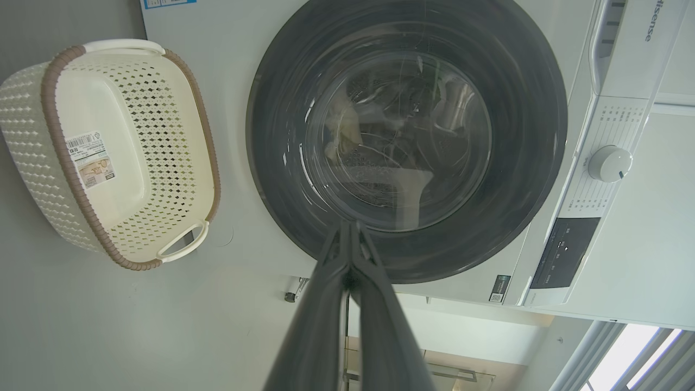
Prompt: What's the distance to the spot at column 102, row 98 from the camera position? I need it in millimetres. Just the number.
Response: 404

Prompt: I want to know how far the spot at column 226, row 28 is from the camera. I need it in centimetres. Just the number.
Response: 41

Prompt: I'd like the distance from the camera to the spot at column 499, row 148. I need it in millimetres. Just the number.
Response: 389

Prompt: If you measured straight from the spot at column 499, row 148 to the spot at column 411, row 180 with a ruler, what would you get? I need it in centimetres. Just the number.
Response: 14

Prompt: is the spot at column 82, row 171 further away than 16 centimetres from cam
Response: Yep

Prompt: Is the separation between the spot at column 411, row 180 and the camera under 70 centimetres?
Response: Yep

